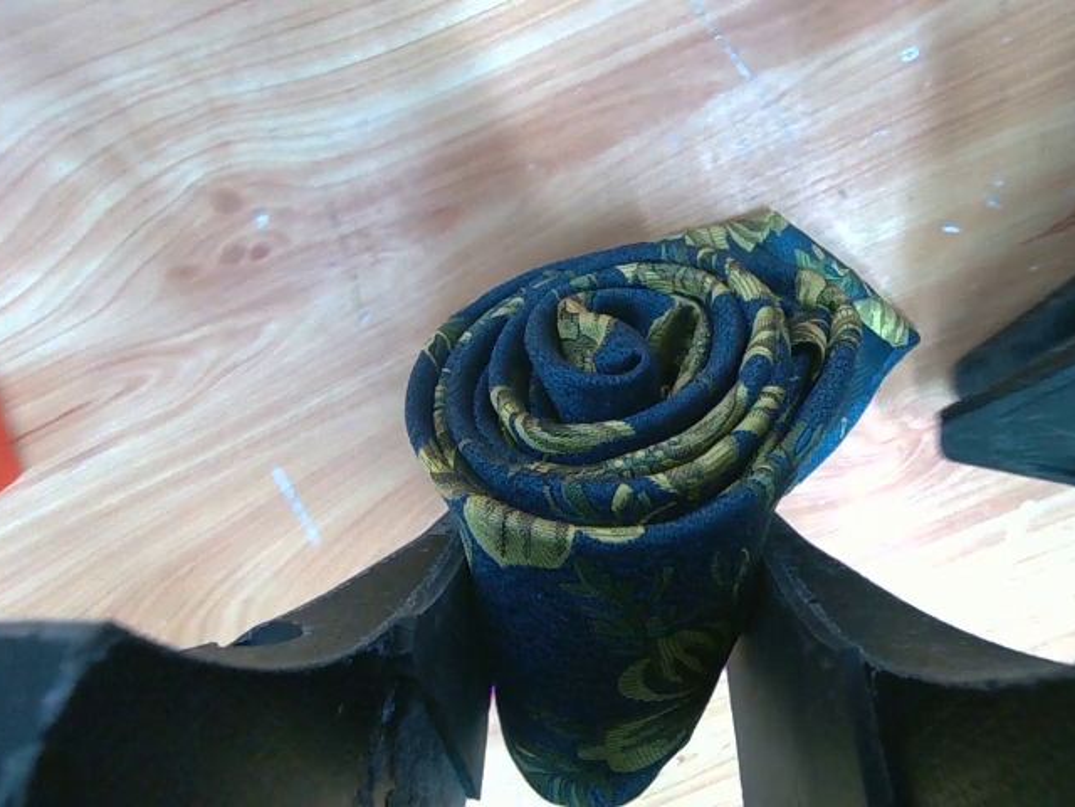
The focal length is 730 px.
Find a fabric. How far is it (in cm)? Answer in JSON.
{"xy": [647, 382], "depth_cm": 10.3}
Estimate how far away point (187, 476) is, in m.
0.17
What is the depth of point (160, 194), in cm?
14.6
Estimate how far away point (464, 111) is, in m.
0.15
